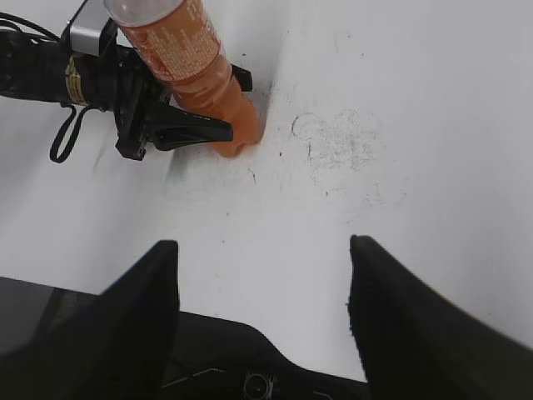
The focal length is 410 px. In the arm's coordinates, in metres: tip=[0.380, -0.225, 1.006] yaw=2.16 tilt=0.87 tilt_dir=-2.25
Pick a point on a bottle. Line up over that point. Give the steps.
Bottle: at (187, 63)
Going straight down, the gripper lands at: (355, 321)
Error right in the image ≈ -0.082 m
Error up in the image ≈ 0.162 m
Image right, in the arm's axes = (cos(yaw), sin(yaw)) = (cos(2.16), sin(2.16)) = (-0.556, 0.831)
Image up, in the arm's axes = (-sin(yaw), cos(yaw)) = (-0.831, -0.556)
Move = error right * image right + error up * image up = -0.082 * (-0.556, 0.831) + 0.162 * (-0.831, -0.556) = (-0.089, -0.158) m
New position = tip + move = (0.380, -0.225) + (-0.089, -0.158) = (0.291, -0.383) m
Length of the move = sqrt((-0.089)^2 + (-0.158)^2) = 0.181 m
Already lined up (within 0.02 m)? 0.181 >= 0.02, so no
